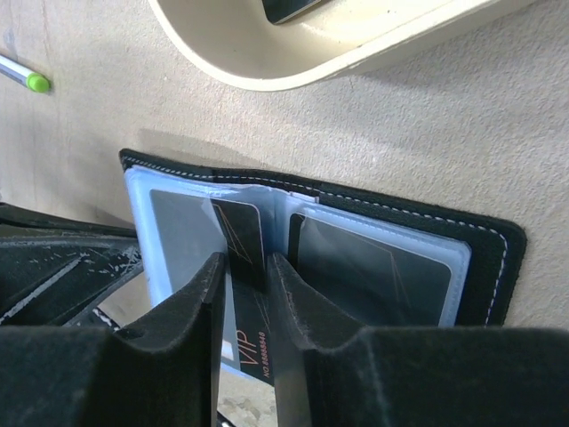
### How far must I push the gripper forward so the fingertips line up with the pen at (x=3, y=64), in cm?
14.0 cm.

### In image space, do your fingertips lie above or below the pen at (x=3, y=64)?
Below.

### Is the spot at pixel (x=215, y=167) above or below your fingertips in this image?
Above.

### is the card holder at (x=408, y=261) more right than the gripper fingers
Yes.

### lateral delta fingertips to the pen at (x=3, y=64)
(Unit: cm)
Left: 15.0 cm.

